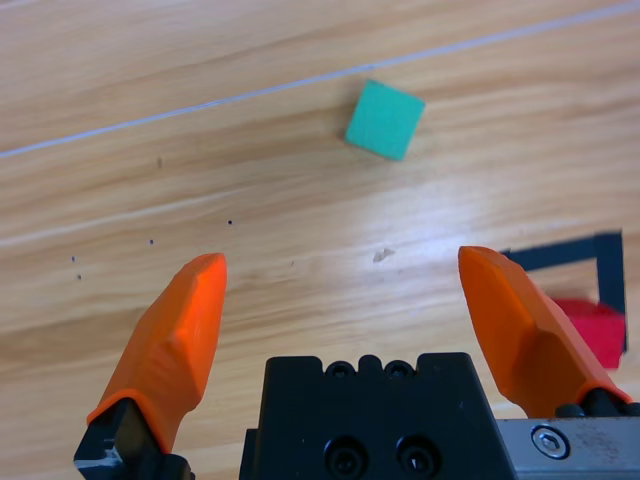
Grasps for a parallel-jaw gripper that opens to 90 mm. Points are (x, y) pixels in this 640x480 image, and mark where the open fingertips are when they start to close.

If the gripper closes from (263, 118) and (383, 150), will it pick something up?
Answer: No

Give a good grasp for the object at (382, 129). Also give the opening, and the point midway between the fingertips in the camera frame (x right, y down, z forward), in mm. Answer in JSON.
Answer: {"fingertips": [[339, 109], [420, 141]], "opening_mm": 62, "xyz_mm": [43, -83, 277]}

